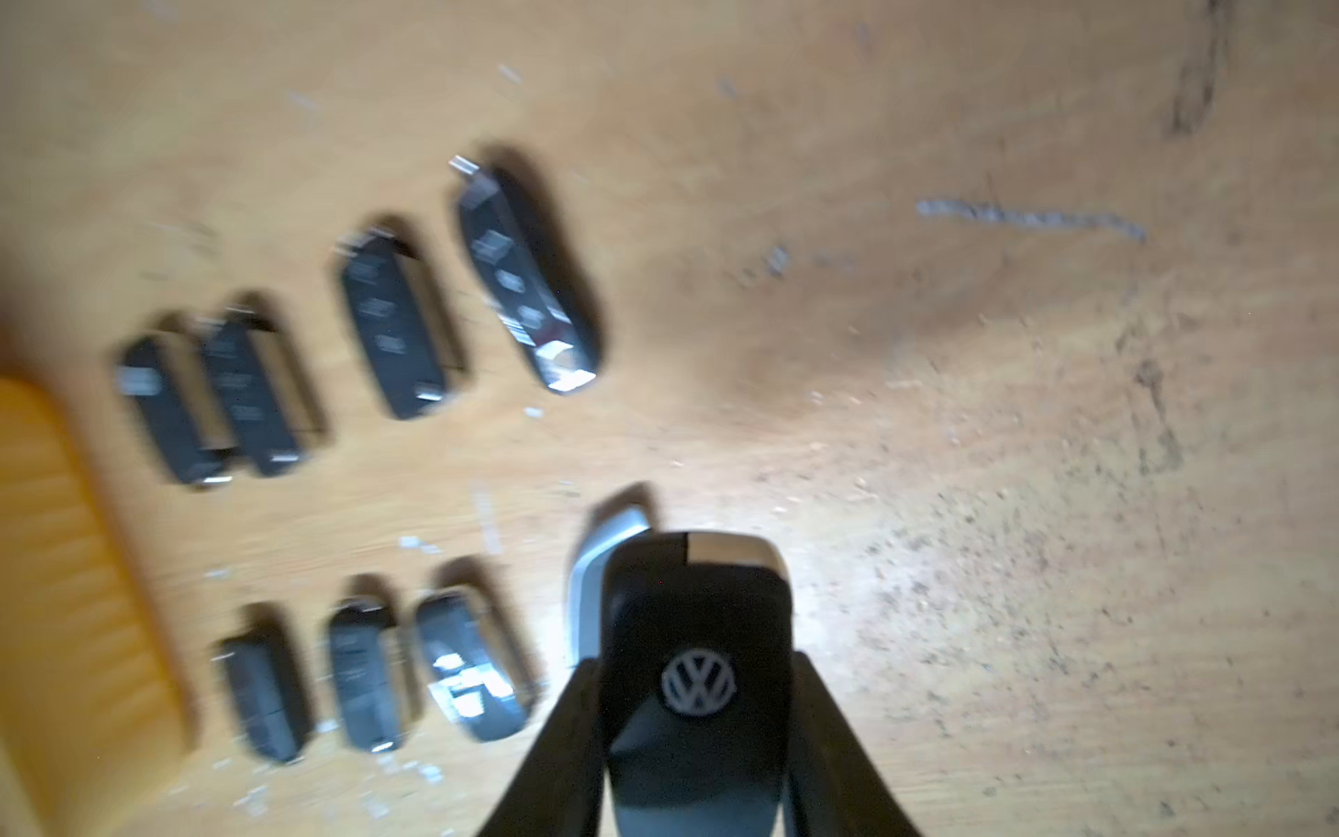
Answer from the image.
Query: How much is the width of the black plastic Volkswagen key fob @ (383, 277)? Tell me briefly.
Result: The estimated width of the black plastic Volkswagen key fob @ (383, 277) is 3.0 cm.
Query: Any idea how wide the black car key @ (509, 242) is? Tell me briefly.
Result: The breadth of the black car key @ (509, 242) is about 2.6 cm.
